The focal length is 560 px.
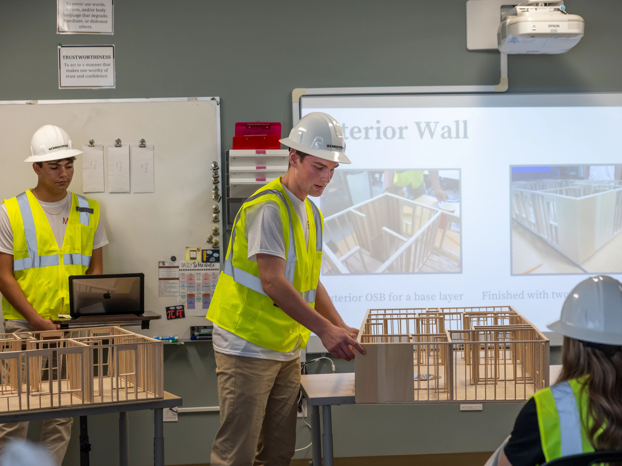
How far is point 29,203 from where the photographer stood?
2.93 meters

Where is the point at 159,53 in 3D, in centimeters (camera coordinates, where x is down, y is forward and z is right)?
(-104, 324, -88)

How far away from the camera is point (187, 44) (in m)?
3.25

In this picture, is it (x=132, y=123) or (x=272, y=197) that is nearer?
(x=272, y=197)

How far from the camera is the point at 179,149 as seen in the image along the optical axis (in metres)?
3.25

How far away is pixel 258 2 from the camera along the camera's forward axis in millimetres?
3284

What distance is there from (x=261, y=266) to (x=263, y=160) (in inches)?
47.4

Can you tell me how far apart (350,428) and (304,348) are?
128 cm

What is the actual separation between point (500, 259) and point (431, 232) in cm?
44

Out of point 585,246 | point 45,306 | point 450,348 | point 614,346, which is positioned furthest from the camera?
point 585,246

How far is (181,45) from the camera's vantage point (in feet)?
10.7

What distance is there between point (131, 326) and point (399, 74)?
2.16 m

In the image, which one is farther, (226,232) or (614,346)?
(226,232)

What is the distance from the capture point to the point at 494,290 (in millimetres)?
3404

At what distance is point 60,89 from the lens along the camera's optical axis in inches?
126

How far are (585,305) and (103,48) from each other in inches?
116

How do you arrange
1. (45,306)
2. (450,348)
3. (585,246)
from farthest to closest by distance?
(585,246)
(45,306)
(450,348)

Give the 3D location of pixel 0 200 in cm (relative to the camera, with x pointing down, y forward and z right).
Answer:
(-18, 316, -176)

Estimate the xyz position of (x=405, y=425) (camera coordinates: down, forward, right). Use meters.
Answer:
(1.16, 3.41, 0.57)

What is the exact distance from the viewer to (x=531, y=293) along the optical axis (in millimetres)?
3420

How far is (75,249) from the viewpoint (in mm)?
2990

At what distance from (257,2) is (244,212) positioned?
5.73ft
